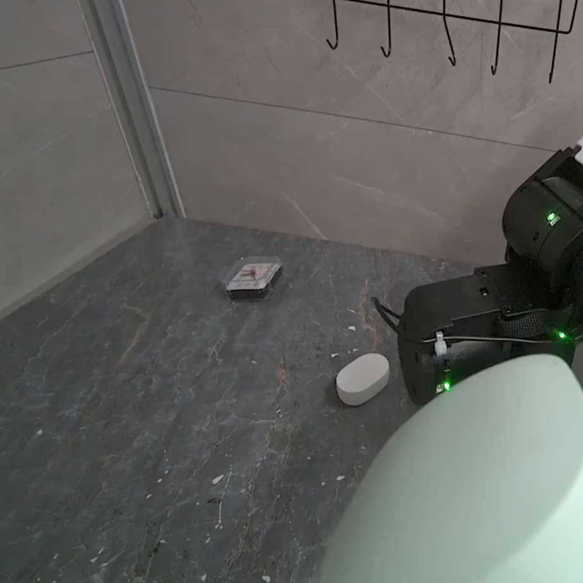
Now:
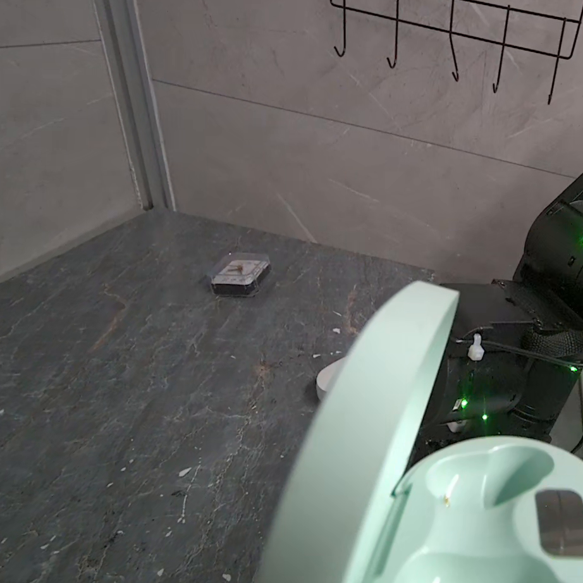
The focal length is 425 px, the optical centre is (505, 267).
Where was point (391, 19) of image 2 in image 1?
[382, 5]
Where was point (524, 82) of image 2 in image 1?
[523, 60]
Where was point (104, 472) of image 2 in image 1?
[142, 484]
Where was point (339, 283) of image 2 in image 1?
[351, 279]
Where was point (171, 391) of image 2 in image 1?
[197, 401]
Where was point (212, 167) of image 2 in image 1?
[216, 170]
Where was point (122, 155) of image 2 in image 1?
[127, 165]
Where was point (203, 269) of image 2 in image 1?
[218, 275]
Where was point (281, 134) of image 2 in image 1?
[281, 132]
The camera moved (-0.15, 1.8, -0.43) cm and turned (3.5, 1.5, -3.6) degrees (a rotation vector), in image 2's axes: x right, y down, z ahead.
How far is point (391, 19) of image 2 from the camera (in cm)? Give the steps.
Match in image 1: (382, 5)
Lens distortion: small, but non-square pixels can throw off triangulation
Estimated depth ~ 59.3 cm
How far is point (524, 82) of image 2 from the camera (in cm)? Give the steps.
Match in image 1: (523, 60)
Lens distortion: small, but non-square pixels can throw off triangulation
Estimated depth ~ 61.8 cm
